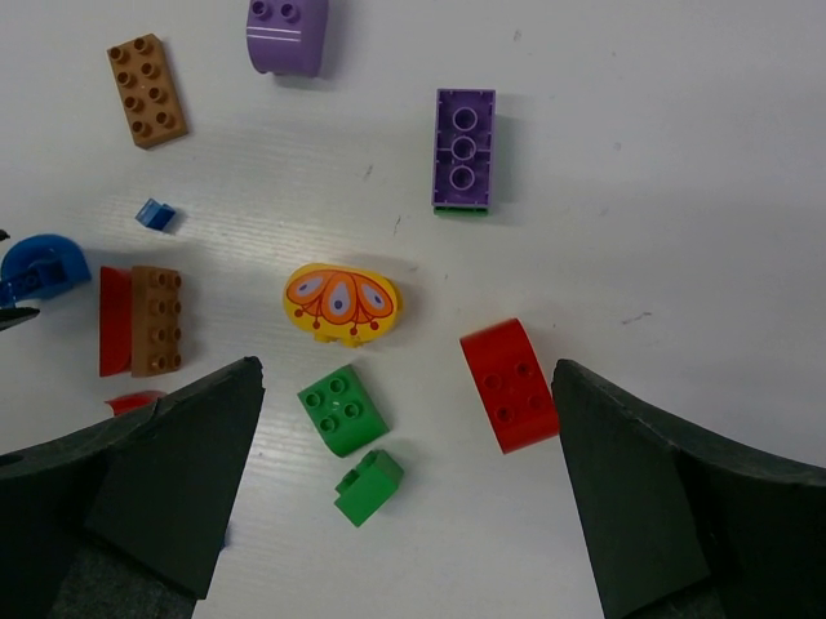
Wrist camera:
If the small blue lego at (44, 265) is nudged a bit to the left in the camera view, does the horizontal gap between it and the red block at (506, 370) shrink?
no
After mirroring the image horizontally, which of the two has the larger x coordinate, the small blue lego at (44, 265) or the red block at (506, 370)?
the small blue lego
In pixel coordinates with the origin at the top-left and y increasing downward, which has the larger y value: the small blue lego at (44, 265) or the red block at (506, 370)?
the red block
